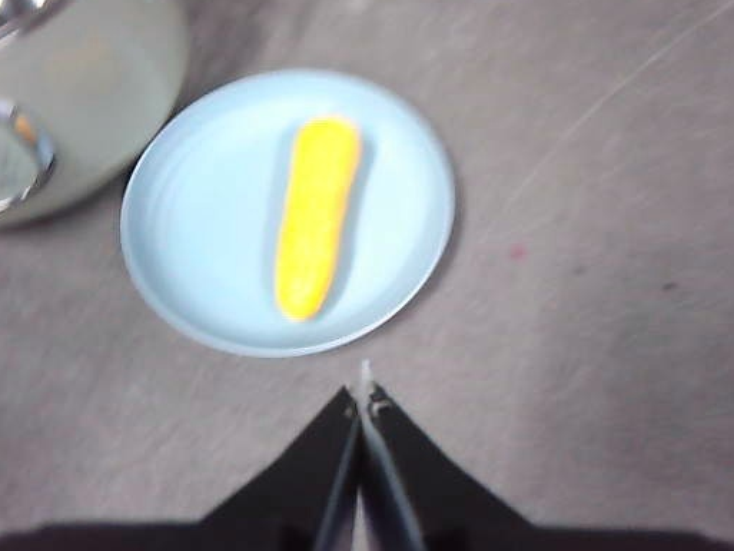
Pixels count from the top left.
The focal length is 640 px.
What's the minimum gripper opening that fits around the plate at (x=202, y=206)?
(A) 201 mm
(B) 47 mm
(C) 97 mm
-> A
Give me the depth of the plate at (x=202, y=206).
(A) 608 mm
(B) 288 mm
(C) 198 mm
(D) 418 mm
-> D
